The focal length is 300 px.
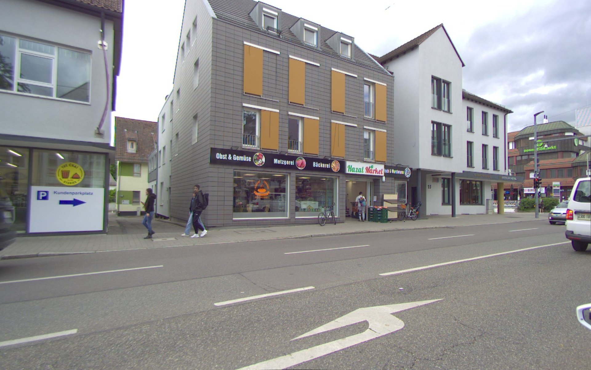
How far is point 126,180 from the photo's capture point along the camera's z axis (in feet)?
128

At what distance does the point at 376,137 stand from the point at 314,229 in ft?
27.0

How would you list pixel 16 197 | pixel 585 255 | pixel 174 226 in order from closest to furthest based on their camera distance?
pixel 16 197, pixel 585 255, pixel 174 226

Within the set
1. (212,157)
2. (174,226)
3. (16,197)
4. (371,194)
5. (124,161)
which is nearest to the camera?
(16,197)

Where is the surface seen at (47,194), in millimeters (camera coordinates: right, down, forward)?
(-4724, 133, 5714)

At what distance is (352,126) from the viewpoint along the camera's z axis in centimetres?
1757

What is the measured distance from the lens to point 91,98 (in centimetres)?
1118

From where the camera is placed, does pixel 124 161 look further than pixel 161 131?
Yes

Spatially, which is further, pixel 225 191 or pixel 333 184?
pixel 333 184

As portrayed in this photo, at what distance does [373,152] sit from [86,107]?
47.1 ft

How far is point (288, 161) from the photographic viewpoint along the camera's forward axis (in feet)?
49.9

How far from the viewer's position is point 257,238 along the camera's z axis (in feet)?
35.5

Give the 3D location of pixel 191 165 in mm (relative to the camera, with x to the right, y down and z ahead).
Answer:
(-5526, -1095, 15717)

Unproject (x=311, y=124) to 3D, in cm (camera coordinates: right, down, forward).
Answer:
(73, -316, 1599)

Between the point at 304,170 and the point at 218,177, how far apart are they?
4589 millimetres

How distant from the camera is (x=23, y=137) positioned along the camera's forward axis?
9.30 m

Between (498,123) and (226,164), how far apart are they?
30.9 meters

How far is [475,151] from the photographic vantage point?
96.2 feet

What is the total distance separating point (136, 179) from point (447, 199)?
36787 mm

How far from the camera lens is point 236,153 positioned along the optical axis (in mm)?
13618

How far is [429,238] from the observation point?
416 inches

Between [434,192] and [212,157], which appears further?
[434,192]

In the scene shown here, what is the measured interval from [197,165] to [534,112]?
26.9m
